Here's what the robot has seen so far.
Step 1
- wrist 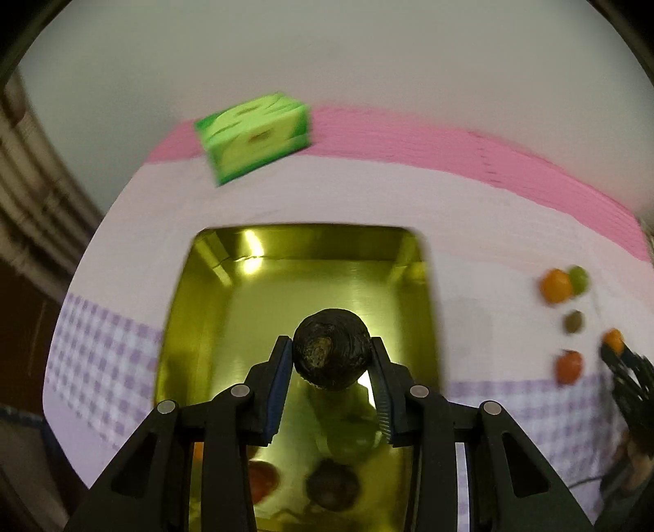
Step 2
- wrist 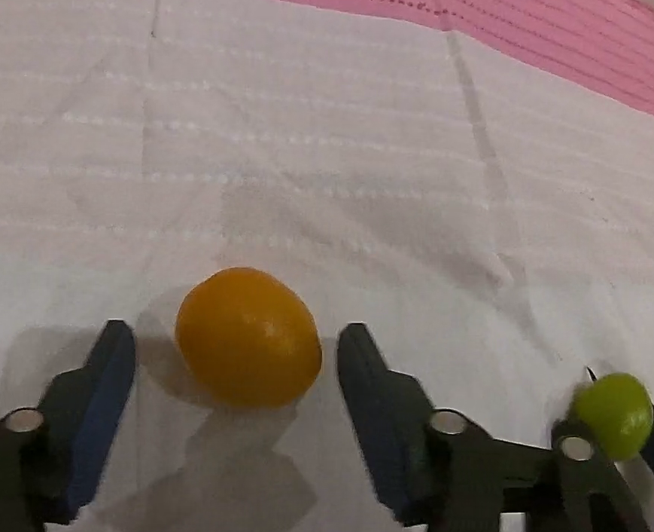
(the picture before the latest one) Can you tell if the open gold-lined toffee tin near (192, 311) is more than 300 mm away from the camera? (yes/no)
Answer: no
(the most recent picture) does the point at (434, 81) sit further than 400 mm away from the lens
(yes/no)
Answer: no
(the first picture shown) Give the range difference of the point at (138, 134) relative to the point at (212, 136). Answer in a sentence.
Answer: The gap is 174 mm.
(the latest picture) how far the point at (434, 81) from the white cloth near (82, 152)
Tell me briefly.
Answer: Around 148 mm, point to point.
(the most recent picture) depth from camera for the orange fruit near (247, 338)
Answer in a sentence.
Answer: I'd say 104 mm.
